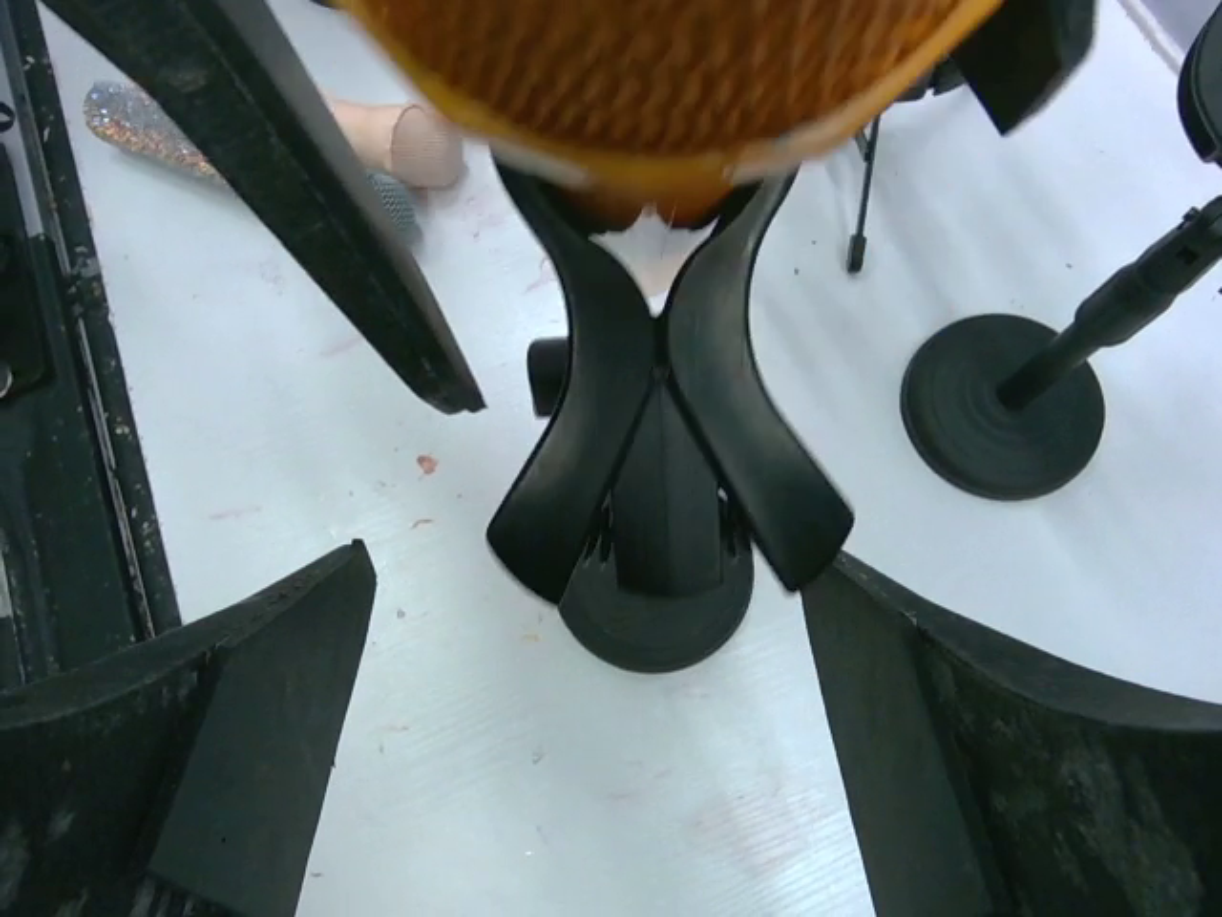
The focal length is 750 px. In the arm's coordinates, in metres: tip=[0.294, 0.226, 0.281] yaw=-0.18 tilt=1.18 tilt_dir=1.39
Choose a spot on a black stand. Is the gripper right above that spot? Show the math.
Black stand: pixel (1003, 396)
Where the gripper would land: (616, 648)
Offset right in the picture ~ 0.216 m
Offset up in the picture ~ 0.130 m
Picture right, in the arm's axes = (cos(yaw), sin(yaw)) = (cos(-0.18), sin(-0.18)) = (0.984, -0.179)
Picture up, in the arm's axes = (-sin(yaw), cos(yaw)) = (0.179, 0.984)
Move = offset right * picture right + offset up * picture up = 0.216 * (0.984, -0.179) + 0.130 * (0.179, 0.984) = (0.236, 0.089) m
Goal = tip + move = (0.294, 0.226) + (0.236, 0.089) = (0.530, 0.315) m
Length of the move = sqrt(0.236**2 + 0.089**2) = 0.252 m
Lined up (within 0.02 m)? 0.252 >= 0.02, so no
